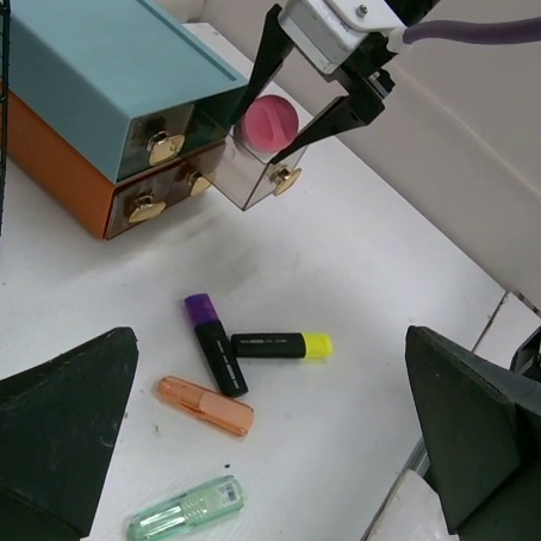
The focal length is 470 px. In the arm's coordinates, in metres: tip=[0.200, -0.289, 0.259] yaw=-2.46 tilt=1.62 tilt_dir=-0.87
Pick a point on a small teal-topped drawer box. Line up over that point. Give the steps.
Small teal-topped drawer box: at (109, 69)
Spot straight below the gripper: (127, 531)
Offset right in the image: about -0.109 m
Offset up in the image: about 0.296 m
Image right, in the arm's axes = (cos(yaw), sin(yaw)) = (cos(-2.46), sin(-2.46)) = (-0.777, -0.630)
Image up, in the arm's axes = (-sin(yaw), cos(yaw)) = (0.630, -0.777)
Move = offset right * image right + offset up * image up = -0.109 * (-0.777, -0.630) + 0.296 * (0.630, -0.777) = (0.271, -0.161) m
New position = tip + move = (0.200, -0.289) + (0.271, -0.161) = (0.471, -0.450) m
Length of the move = sqrt(0.271^2 + (-0.161)^2) = 0.315 m
Lined up before moving (within 0.02 m)? 0.315 >= 0.02, so no
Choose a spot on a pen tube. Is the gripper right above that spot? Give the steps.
Pen tube: at (209, 331)
Spot straight below the gripper: (127, 531)
Offset right in the image: about 0.034 m
Offset up in the image: about 0.169 m
Image right, in the arm's axes = (cos(yaw), sin(yaw)) = (cos(-2.46), sin(-2.46)) = (-0.777, -0.630)
Image up, in the arm's axes = (-sin(yaw), cos(yaw)) = (0.630, -0.777)
Move = offset right * image right + offset up * image up = 0.034 * (-0.777, -0.630) + 0.169 * (0.630, -0.777) = (0.080, -0.153) m
New position = tip + move = (0.200, -0.289) + (0.080, -0.153) = (0.280, -0.442) m
Length of the move = sqrt(0.080^2 + (-0.153)^2) = 0.173 m
Lined up (within 0.02 m)? 0.173 >= 0.02, so no
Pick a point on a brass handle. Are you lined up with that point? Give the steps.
Brass handle: at (165, 147)
Spot straight below the gripper: (127, 531)
Offset right in the image: about -0.050 m (measured parallel to the ground, though from here the point appears right of the landing spot)
Offset up in the image: about 0.267 m
Image right, in the arm's axes = (cos(yaw), sin(yaw)) = (cos(-2.46), sin(-2.46)) = (-0.777, -0.630)
Image up, in the arm's axes = (-sin(yaw), cos(yaw)) = (0.630, -0.777)
Move = offset right * image right + offset up * image up = -0.050 * (-0.777, -0.630) + 0.267 * (0.630, -0.777) = (0.207, -0.176) m
New position = tip + move = (0.200, -0.289) + (0.207, -0.176) = (0.407, -0.465) m
Length of the move = sqrt(0.207^2 + (-0.176)^2) = 0.272 m
Lined up (within 0.02 m)? 0.272 >= 0.02, so no
